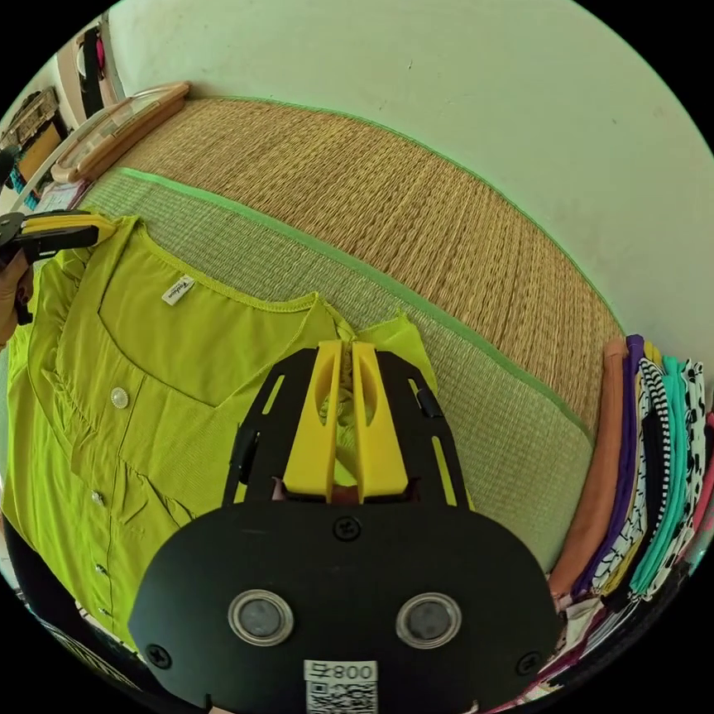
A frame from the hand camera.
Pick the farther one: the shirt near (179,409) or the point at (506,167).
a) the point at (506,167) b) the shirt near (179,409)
a)
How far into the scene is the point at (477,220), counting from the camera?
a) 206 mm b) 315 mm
b)
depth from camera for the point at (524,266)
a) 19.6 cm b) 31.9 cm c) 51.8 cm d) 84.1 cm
b)
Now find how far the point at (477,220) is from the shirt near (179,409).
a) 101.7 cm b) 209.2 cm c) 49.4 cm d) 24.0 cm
c)
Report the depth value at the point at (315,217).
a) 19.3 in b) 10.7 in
b)
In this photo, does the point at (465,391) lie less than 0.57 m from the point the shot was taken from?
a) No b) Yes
b)
